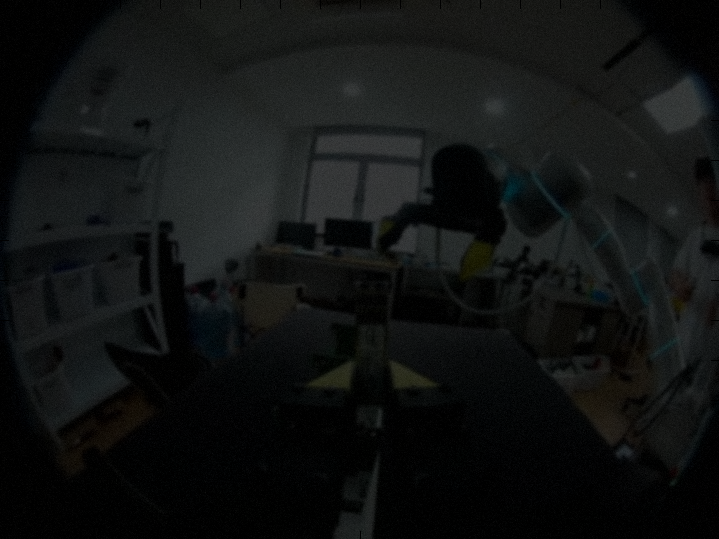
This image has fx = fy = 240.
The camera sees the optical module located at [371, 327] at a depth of 10.9cm.
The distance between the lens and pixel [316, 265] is 313.0cm.
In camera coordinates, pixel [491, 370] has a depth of 44.3cm.
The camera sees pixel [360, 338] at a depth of 10.8cm.
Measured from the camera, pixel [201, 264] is 193.4cm away.
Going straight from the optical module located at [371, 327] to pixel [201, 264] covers 249.4cm.
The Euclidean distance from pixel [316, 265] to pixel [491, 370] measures 288.5cm.
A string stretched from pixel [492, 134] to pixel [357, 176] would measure 196.9cm.
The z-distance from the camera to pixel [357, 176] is 311.1cm.
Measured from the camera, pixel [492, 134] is 238.7cm away.
